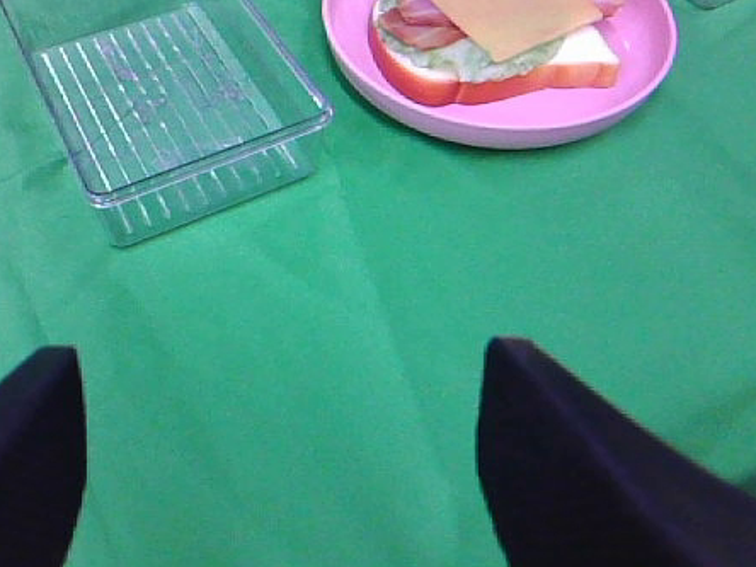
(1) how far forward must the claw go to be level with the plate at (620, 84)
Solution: 0.384 m.
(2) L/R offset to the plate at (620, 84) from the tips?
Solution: 0.209 m right, roughly.
